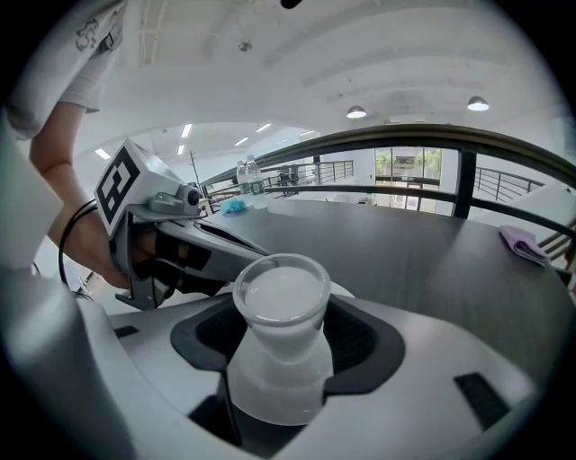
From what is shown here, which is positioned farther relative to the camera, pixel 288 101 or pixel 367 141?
pixel 288 101

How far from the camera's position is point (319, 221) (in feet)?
1.239

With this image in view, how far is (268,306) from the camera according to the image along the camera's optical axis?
6.8cm

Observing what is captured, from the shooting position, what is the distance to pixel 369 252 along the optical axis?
8.59 inches

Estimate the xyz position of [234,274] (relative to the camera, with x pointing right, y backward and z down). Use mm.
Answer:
(-47, -118, 43)

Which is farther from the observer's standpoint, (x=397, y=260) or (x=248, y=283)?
(x=397, y=260)

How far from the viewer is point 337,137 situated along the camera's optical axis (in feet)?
1.636

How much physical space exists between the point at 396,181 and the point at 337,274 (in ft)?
26.008

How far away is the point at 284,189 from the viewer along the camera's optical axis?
2.893ft

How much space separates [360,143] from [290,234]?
0.466m

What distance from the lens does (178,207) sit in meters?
0.126

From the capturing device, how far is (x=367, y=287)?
159mm

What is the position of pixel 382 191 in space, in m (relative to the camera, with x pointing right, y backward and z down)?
(0.390, -0.477, -0.148)

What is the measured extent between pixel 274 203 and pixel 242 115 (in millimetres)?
3345

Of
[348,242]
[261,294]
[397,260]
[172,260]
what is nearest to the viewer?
[261,294]

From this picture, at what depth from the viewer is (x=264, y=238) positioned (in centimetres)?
34.6

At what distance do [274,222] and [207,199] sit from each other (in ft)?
6.240

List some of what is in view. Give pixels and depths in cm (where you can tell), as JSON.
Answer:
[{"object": "cup", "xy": [281, 346]}, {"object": "dish", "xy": [341, 290], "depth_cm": 15.1}]
